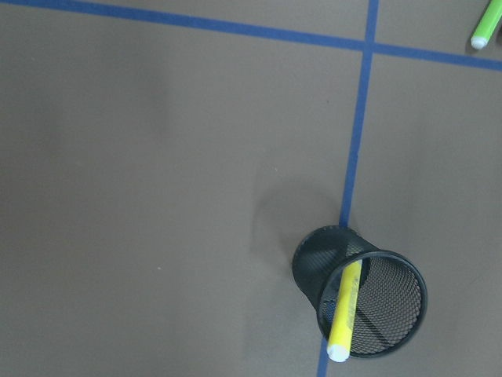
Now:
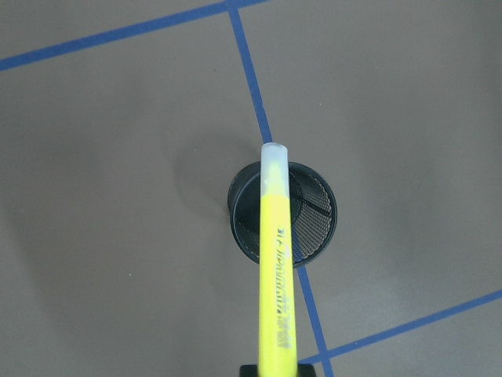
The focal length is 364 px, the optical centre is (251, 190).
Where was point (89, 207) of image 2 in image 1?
[145, 171]
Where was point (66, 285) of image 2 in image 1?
[88, 242]
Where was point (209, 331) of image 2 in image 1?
[214, 343]
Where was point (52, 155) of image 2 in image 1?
[129, 102]
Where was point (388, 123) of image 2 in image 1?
[473, 199]
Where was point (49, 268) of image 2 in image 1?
[78, 218]
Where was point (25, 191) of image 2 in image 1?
[85, 128]
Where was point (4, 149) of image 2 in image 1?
[81, 76]
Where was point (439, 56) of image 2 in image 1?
out of view
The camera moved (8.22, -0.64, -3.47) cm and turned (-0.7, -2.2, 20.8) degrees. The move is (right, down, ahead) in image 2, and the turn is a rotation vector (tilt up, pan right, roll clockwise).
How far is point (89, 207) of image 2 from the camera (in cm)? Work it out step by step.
Same point in image 1: (145, 171)
Lens distortion: small
With the camera's turn undone = (145, 171) rotated by (0.7, 2.2, -20.8) degrees = (159, 203)
Disparity in x = 159 - 89 = 70 px
Pixels from centre = 159 - 251 = -92 px
Depth = (focal length * move right - pixels from centre * move ahead) / disparity = (364 * 8.22 - (-92) * (-3.47)) / 70 = (2992.08 - 319.24) / 70 = 2672.84 / 70 = 38.2 cm
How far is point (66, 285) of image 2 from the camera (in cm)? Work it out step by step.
Same point in image 1: (88, 242)
Lens distortion: small
With the camera's turn undone = (88, 242) rotated by (0.7, 2.2, -20.8) degrees = (132, 288)
Disparity in x = 132 - 66 = 66 px
Pixels from centre = 132 - 251 = -119 px
Depth = (focal length * move right - pixels from centre * move ahead) / disparity = (364 * 8.22 - (-119) * (-3.47)) / 66 = (2992.08 - 412.93) / 66 = 2579.15 / 66 = 39.1 cm
